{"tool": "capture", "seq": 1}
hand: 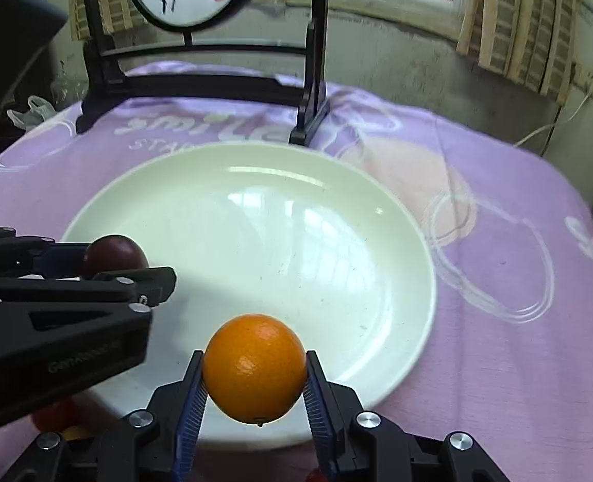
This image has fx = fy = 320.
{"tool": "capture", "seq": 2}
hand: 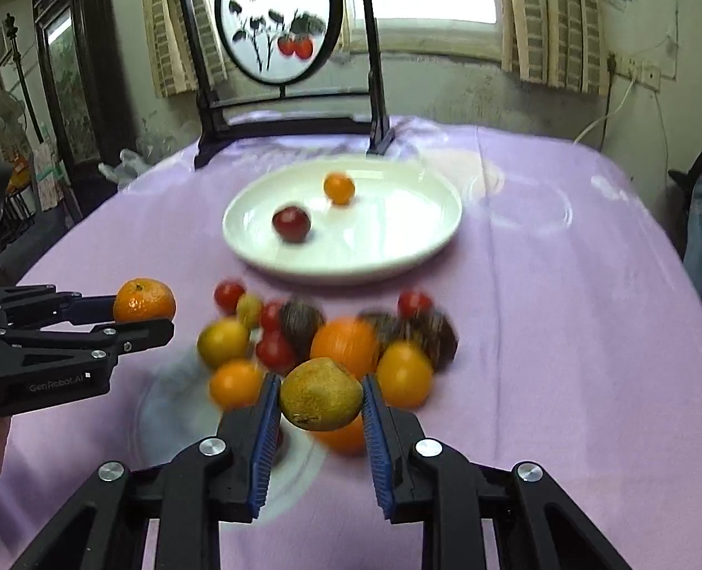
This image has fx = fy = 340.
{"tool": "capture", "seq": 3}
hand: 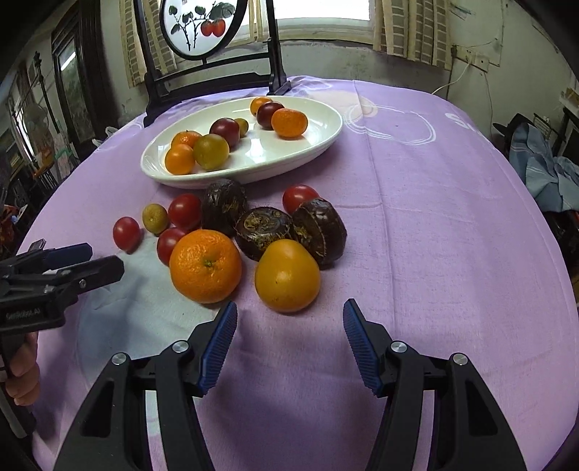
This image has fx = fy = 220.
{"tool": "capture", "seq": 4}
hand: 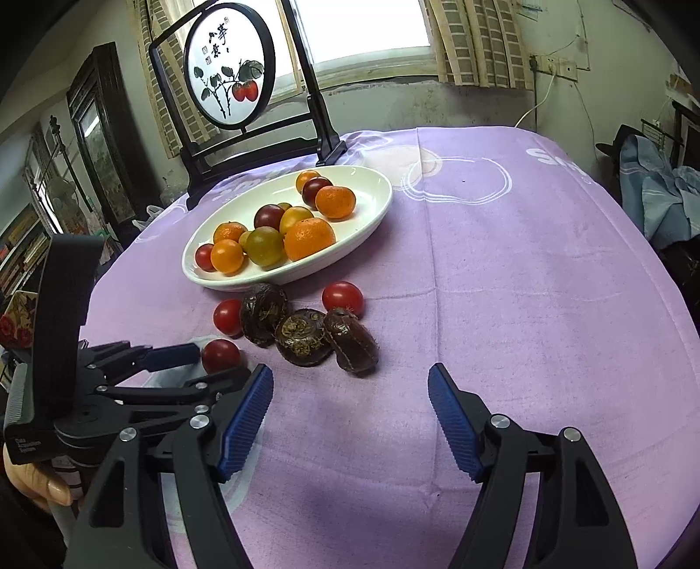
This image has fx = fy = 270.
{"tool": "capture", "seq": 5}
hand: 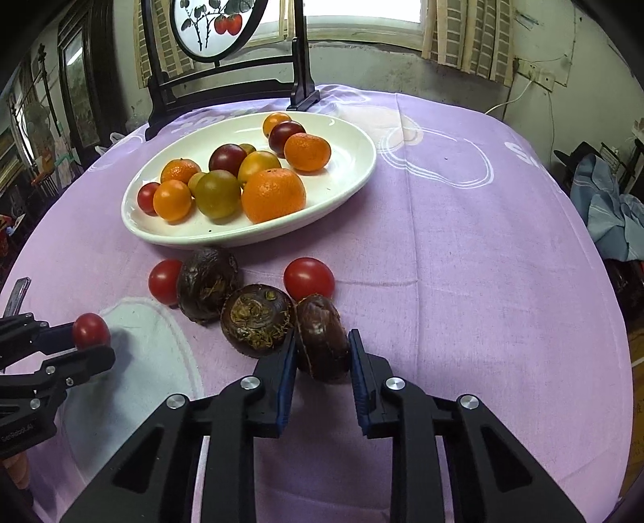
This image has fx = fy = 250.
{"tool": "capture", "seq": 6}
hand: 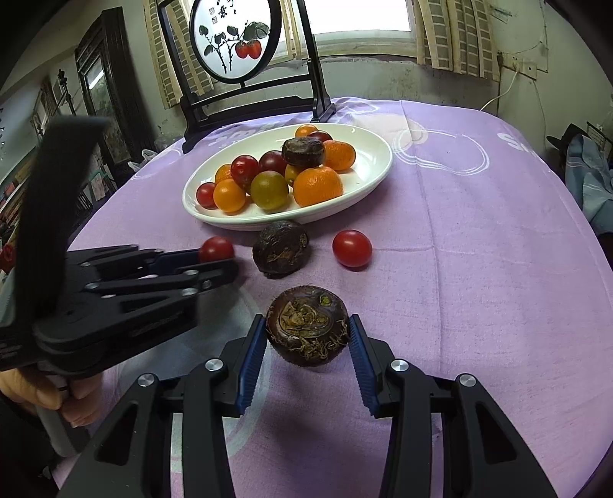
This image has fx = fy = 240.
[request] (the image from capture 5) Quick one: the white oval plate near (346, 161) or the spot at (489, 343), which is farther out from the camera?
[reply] Out of the spot at (489, 343) and the white oval plate near (346, 161), the one further from the camera is the white oval plate near (346, 161).
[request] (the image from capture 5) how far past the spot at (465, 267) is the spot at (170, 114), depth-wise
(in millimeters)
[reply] The spot at (170, 114) is more remote from the camera than the spot at (465, 267) by 243 mm.
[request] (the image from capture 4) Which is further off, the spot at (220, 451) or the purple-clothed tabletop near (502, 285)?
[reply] Looking at the spot at (220, 451) and the purple-clothed tabletop near (502, 285), the one further back is the purple-clothed tabletop near (502, 285).
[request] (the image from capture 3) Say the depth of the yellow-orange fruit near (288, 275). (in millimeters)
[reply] From the look of it, the yellow-orange fruit near (288, 275) is 114 mm from the camera.
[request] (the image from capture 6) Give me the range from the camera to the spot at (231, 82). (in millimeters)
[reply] The distance from the camera to the spot at (231, 82) is 406 mm.
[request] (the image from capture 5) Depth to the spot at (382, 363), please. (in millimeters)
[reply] From where the picture was taken, the spot at (382, 363) is about 94 mm away.
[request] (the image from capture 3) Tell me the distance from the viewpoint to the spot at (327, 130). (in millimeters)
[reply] In camera coordinates, the spot at (327, 130) has a depth of 239 mm.
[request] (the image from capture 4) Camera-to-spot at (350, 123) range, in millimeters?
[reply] The range from the camera to the spot at (350, 123) is 942 mm.
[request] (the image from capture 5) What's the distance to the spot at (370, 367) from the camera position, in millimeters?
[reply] The estimated depth of the spot at (370, 367) from the camera is 92 mm.
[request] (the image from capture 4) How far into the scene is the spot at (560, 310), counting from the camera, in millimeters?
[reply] The spot at (560, 310) is at a depth of 153 mm.
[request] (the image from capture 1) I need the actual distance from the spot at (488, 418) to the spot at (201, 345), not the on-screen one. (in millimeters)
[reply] A string stretched from the spot at (488, 418) to the spot at (201, 345) would measure 187 mm.
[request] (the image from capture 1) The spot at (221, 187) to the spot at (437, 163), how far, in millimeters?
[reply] The estimated distance from the spot at (437, 163) to the spot at (221, 187) is 238 mm.
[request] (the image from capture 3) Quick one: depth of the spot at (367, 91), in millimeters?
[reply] In camera coordinates, the spot at (367, 91) has a depth of 369 mm.
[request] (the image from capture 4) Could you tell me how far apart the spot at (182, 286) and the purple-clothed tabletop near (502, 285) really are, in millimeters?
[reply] Between the spot at (182, 286) and the purple-clothed tabletop near (502, 285), the distance is 346 mm.
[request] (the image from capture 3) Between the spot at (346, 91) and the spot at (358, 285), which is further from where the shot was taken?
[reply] Out of the spot at (358, 285) and the spot at (346, 91), the one further from the camera is the spot at (346, 91).
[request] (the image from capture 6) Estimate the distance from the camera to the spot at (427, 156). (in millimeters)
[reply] The distance from the camera to the spot at (427, 156) is 263 mm.
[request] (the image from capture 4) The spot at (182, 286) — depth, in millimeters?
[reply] Measured from the camera, the spot at (182, 286) is 291 mm away.
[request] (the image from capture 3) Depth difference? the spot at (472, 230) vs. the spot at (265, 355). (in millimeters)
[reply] The depth of the spot at (472, 230) exceeds that of the spot at (265, 355) by 37 mm.
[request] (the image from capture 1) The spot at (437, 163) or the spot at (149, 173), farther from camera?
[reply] Checking the spot at (437, 163) against the spot at (149, 173), the farther from the camera turns out to be the spot at (437, 163).
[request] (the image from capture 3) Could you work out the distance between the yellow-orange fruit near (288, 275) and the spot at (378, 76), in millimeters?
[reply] The spot at (378, 76) lies at a distance from the yellow-orange fruit near (288, 275) of about 1099 mm.
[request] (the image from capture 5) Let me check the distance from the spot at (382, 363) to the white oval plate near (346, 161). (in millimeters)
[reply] The spot at (382, 363) and the white oval plate near (346, 161) are 200 mm apart.
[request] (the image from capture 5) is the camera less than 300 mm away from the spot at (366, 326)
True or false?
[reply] true
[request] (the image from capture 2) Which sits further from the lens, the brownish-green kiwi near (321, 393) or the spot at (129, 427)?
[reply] Between the spot at (129, 427) and the brownish-green kiwi near (321, 393), the object deeper in the scene is the spot at (129, 427).
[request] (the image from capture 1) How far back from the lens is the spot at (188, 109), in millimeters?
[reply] The spot at (188, 109) lies at roughly 409 mm from the camera.
